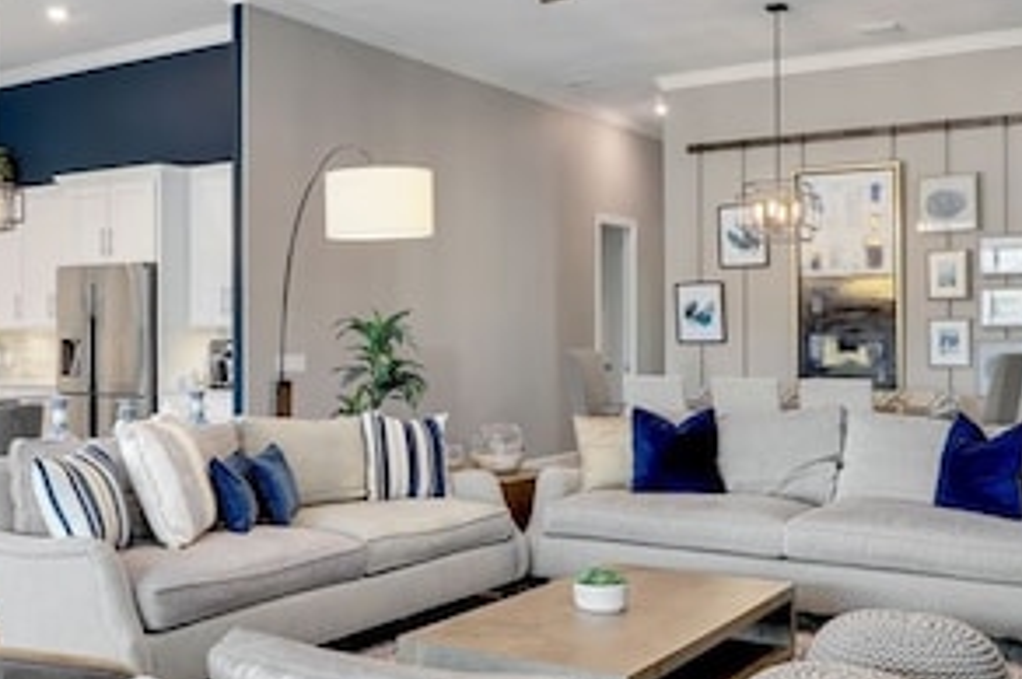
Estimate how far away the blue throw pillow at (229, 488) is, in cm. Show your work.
Opposite edges: (227, 457), (239, 533)
Real span ≈ 28.6 cm
Apparent span = √((239 − 227)² + (533 − 457)²) = 77 px
Focal length ≈ 1250 px
Distance = focal length × real span / apparent span = 1250 × 28.6 / 77 = 464.3 cm
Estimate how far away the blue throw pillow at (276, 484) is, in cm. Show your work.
Opposite edges: (262, 446), (286, 525)
Real span ≈ 31.8 cm
Apparent span = √((286 − 262)² + (525 − 446)²) = 83 px
Distance = focal length × real span / apparent span = 1250 × 31.8 / 83 = 478.9 cm
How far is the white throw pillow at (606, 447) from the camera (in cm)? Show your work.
Opposite edges: (602, 415), (602, 489)
Real span ≈ 35.4 cm
Apparent span = 489 − 415 = 74 px
Distance = focal length × real span / apparent span = 1250 × 35.4 / 74 = 598.0 cm
